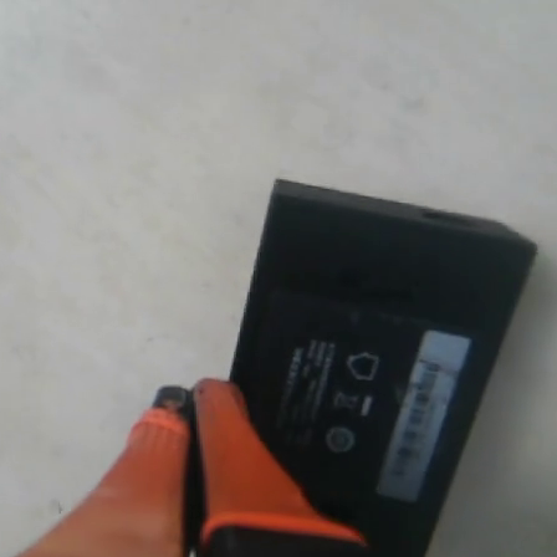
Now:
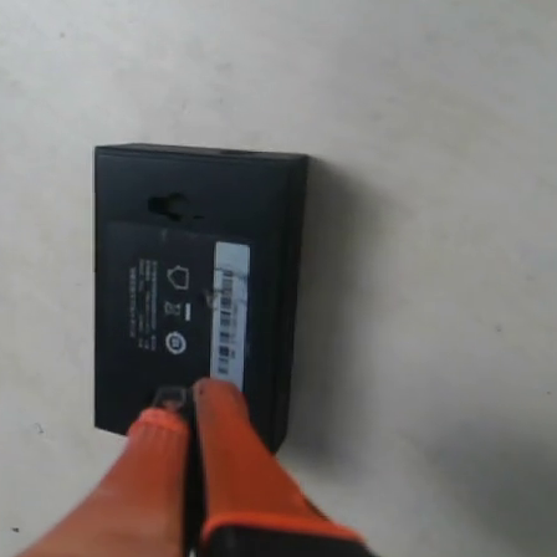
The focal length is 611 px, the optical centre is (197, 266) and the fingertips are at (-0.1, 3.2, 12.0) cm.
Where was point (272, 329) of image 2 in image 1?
[467, 429]
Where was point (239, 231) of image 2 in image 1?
[458, 322]
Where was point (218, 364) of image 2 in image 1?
[393, 466]
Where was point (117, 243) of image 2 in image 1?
[280, 316]
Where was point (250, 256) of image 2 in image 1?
[468, 351]
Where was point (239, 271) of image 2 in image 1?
[448, 366]
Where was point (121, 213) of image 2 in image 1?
[294, 281]
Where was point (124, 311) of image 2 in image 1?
[275, 398]
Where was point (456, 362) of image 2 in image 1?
out of view
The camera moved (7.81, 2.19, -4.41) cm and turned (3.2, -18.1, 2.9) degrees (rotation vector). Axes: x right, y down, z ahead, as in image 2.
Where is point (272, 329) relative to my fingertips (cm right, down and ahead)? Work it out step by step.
Same point in image 1: (467, 429)
Lens distortion: small
Without the rotation = (467, 429) rotated by (-3.2, 18.1, -2.9) degrees = (767, 486)
Parallax in x = 767 - 272 = 495 px
Pixels from centre = 767 - 197 = 570 px
Depth = (focal length × move right - pixels from centre × move ahead) / parallax = (611 × 7.81 - 570 × (-4.41)) / 495 = (4771.91 - (-2513.7)) / 495 = 7285.61 / 495 = 14.7 cm
Right of the camera = (x - centre x) × depth / focal length = (272 - 197) × 14.7 / 611 = 1.8 cm
Down from the camera = (y - centre y) × depth / focal length = (329 - 266) × 14.7 / 611 = 1.5 cm
Offset = (right, down, depth) - fingertips = (1.8, 1.5, 14.7) - (-0.1, 3.2, 12.0) = (1.9, -1.7, 2.7) cm
Between the fingers? no
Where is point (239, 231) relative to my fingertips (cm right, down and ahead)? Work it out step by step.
Same point in image 1: (458, 322)
Lens distortion: small
Without the rotation = (458, 322) rotated by (-3.2, 18.1, -2.9) degrees = (740, 351)
Parallax in x = 740 - 239 = 501 px
Pixels from centre = 740 - 197 = 543 px
Depth = (focal length × move right - pixels from centre × move ahead) / parallax = (611 × 7.81 - 543 × (-4.41)) / 501 = (4771.91 - (-2394.63)) / 501 = 7166.54 / 501 = 14.3 cm
Right of the camera = (x - centre x) × depth / focal length = (239 - 197) × 14.3 / 611 = 1.0 cm
Down from the camera = (y - centre y) × depth / focal length = (231 - 266) × 14.3 / 611 = -0.8 cm
Offset = (right, down, depth) - fingertips = (1.0, -0.8, 14.3) - (-0.1, 3.2, 12.0) = (1.1, -4.0, 2.3) cm
Between the fingers? no
